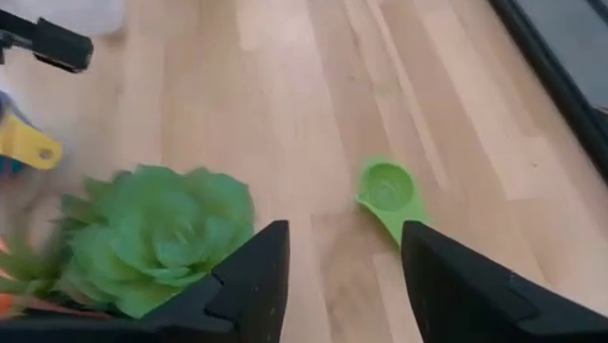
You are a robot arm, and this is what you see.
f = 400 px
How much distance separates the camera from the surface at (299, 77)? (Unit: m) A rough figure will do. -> 0.48 m.
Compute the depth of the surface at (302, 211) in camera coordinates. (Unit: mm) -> 382 mm.
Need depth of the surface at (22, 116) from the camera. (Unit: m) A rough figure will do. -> 0.43 m.
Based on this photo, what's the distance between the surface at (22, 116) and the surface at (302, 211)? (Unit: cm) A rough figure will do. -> 31 cm.
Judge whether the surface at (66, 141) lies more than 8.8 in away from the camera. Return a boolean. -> True
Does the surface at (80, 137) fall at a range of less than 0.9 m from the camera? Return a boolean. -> True
